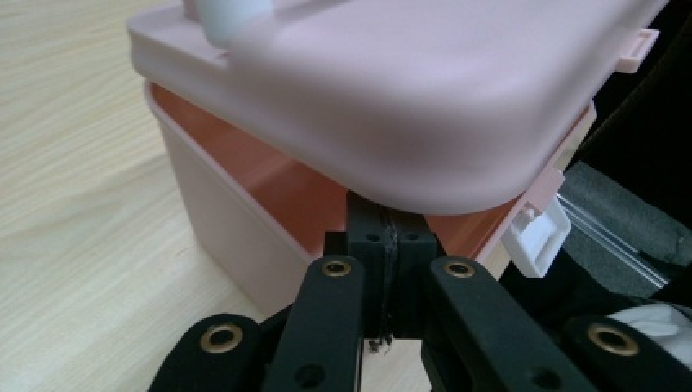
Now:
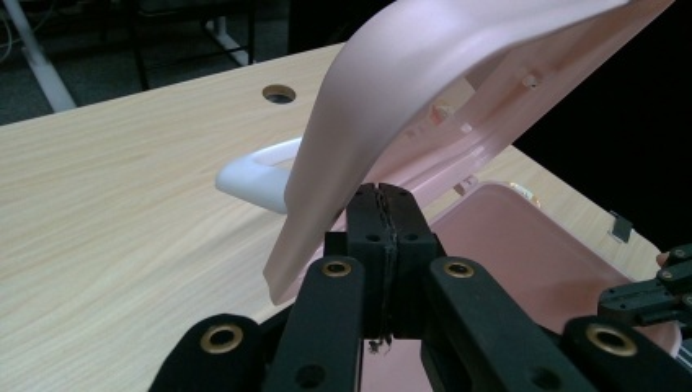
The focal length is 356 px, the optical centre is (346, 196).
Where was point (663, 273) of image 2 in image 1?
moved
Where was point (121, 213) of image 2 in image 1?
out of view
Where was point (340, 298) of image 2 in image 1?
on the gripper
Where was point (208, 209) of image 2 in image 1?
[101, 67]
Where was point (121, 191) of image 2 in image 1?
out of view
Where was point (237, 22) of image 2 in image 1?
out of view
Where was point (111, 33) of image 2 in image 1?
out of view
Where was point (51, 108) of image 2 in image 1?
out of view
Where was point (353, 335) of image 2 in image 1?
on the gripper
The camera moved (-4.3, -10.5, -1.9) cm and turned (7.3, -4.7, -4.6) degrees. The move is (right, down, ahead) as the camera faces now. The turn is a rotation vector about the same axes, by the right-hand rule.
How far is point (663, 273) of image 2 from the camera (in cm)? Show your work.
Match in image 1: it moved, so can't triangulate
Depth ≈ 23.8 cm
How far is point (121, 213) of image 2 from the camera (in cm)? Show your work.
Match in image 1: out of view, so can't triangulate
Depth ≈ 34.6 cm
